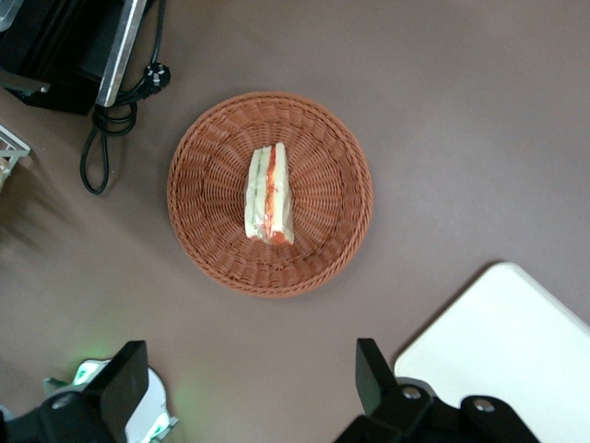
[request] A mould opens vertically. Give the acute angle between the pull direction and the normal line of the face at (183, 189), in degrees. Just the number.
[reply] 61
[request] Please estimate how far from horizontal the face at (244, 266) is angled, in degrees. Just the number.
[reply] 53
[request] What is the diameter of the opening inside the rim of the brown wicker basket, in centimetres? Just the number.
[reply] 27.3
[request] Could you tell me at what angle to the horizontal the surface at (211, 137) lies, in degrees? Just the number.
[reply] 58
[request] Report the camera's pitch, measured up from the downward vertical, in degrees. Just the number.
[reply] 11
